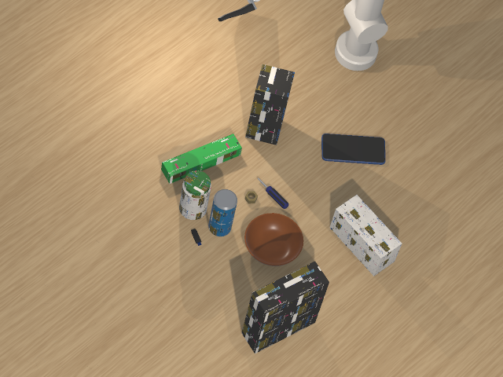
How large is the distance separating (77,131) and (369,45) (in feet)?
2.422

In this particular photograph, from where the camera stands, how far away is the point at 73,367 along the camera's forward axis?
3.592 metres

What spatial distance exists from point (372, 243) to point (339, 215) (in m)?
0.101

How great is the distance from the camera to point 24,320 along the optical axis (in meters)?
3.634

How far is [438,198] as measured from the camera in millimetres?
3912

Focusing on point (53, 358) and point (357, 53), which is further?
point (357, 53)

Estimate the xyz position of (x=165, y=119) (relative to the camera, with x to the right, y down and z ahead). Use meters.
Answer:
(-0.203, -0.163, 3.932)

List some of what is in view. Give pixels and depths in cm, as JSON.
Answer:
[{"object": "screwdriver", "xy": [275, 195], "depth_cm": 384.4}, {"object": "box", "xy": [365, 235], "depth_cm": 373.5}]

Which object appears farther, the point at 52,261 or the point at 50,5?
the point at 50,5

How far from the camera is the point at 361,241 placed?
147.35 inches

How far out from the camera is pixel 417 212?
153.01 inches

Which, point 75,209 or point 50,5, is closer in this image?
point 75,209

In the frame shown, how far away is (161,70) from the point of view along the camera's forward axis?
400.1cm

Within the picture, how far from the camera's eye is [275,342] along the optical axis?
367.4cm

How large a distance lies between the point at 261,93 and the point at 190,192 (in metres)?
0.280

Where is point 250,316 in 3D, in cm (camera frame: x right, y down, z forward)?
(-0.3, 27.5, 357.8)

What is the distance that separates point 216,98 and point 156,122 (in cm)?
16.1

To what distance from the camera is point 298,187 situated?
3883 millimetres
